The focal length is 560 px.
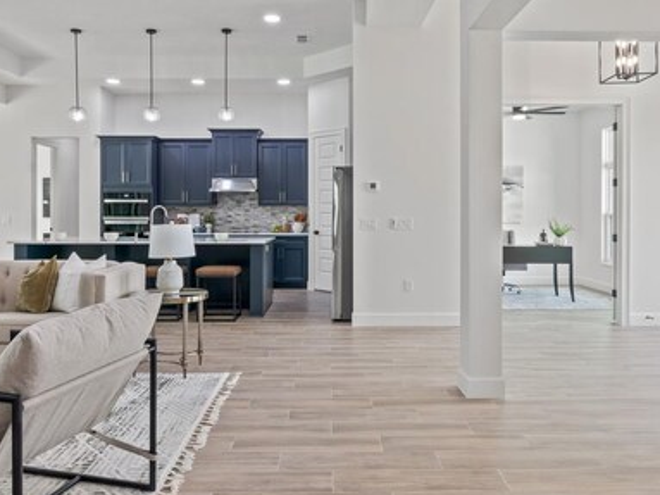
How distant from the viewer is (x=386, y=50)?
5.82 meters

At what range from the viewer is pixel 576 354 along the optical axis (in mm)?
4838

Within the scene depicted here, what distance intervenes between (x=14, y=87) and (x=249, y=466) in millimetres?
8139

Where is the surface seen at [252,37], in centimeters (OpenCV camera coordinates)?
(-100, -273, 718)

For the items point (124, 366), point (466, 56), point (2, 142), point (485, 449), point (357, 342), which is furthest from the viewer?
point (2, 142)

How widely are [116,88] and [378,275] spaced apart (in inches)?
225

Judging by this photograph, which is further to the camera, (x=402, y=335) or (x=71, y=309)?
(x=402, y=335)

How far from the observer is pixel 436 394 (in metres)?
3.77

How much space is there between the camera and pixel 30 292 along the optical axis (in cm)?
424

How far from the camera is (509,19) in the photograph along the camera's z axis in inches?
134

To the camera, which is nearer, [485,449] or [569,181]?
[485,449]

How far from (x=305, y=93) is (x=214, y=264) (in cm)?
380

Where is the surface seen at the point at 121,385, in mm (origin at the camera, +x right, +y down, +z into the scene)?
(-853, 560, 2348)

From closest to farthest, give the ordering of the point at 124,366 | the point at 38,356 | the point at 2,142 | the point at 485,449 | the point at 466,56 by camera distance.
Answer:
1. the point at 38,356
2. the point at 124,366
3. the point at 485,449
4. the point at 466,56
5. the point at 2,142

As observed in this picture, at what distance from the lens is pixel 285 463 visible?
274 centimetres

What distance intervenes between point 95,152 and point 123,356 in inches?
288

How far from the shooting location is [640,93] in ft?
19.0

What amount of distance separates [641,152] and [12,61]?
8134mm

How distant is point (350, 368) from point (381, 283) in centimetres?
171

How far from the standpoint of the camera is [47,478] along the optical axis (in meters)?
2.58

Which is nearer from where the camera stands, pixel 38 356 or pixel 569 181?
pixel 38 356

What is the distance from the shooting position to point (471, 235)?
146 inches

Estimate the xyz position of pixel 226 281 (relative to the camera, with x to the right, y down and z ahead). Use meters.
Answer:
(-1.24, 0.40, 6.81)
